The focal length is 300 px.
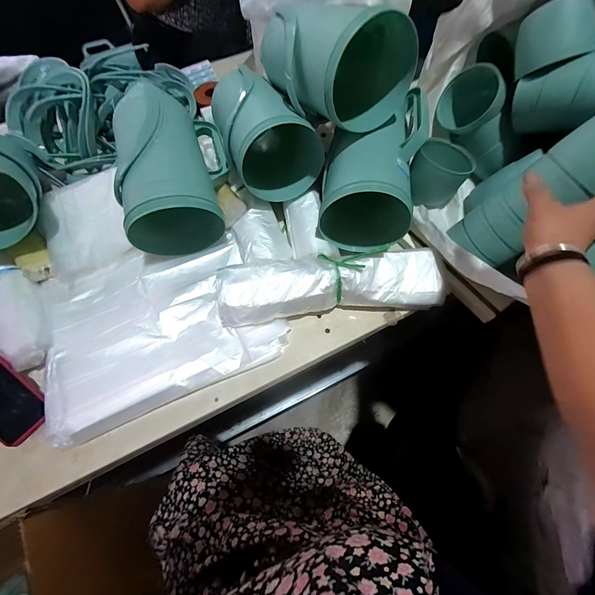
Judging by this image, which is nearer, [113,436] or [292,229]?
[113,436]

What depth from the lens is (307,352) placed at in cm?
54.5

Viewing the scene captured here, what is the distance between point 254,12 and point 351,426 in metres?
1.178

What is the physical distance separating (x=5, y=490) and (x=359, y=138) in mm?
804

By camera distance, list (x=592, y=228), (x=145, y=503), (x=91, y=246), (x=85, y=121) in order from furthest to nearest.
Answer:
1. (x=85, y=121)
2. (x=91, y=246)
3. (x=145, y=503)
4. (x=592, y=228)

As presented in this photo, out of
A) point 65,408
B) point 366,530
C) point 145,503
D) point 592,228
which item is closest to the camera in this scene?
point 366,530

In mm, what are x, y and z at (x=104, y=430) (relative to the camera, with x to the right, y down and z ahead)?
(-312, 215, 488)

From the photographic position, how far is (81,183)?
66.7 cm

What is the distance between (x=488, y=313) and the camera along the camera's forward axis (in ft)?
1.790

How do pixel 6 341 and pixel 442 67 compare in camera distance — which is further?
pixel 442 67

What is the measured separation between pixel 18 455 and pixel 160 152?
547 millimetres

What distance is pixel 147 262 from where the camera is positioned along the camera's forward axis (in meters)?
0.591

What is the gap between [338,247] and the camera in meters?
0.589

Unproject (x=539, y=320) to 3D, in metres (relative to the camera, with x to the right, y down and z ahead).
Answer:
(0.258, 0.025, 0.321)

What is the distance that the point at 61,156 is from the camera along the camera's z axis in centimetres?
75.3

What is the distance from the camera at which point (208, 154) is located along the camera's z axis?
0.691 metres

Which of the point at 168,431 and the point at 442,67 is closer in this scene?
the point at 168,431

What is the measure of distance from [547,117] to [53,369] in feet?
2.980

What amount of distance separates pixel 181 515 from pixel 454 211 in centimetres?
72.5

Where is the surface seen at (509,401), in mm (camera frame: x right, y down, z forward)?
(528, 260, 750)

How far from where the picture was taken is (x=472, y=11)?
510 millimetres

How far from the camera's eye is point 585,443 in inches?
10.20

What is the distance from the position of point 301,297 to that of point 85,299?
16.00 inches
